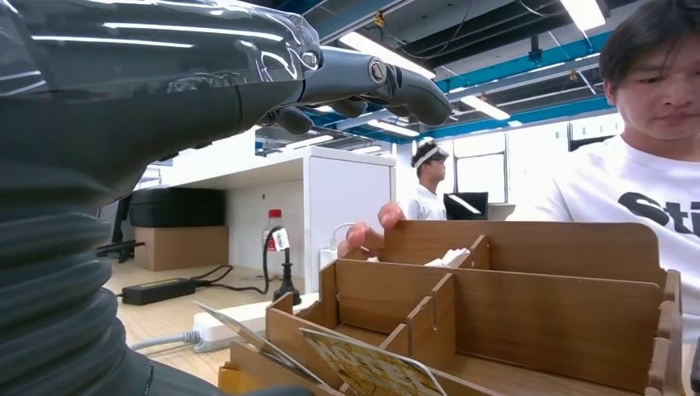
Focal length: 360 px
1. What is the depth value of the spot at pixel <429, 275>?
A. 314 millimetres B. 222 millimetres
B
